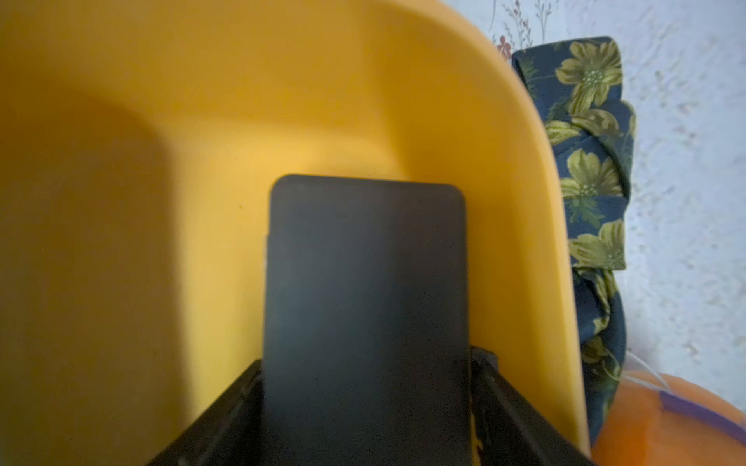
Weighing the black pencil case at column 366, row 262 against the folded floral cloth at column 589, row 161, the one closer to the hand is the black pencil case.
Pointing the TCP at the yellow tub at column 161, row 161 means moving it in the image up.
The yellow tub lies ahead of the gripper tips, along the gripper axis, by 2.3 cm.
The side offset from the fingertips to the yellow tub works out to 6.9 cm to the left.
Looking down the gripper's axis, the fingertips are behind the orange plush by 0.6 cm.
For alignment with the orange plush, the direction of travel is right.
